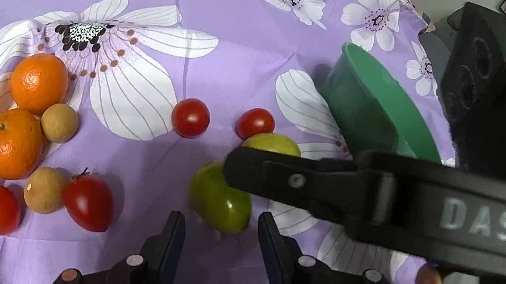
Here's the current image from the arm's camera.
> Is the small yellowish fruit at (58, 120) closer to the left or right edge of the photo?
left
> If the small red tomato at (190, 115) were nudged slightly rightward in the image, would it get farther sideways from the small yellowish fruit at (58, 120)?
yes
